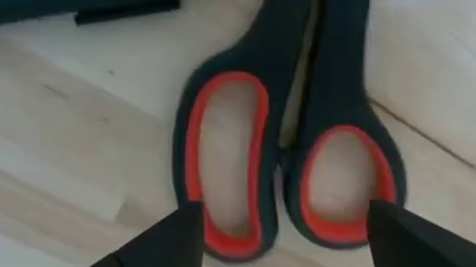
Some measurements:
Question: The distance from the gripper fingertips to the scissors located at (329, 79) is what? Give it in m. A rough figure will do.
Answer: ~0.04m

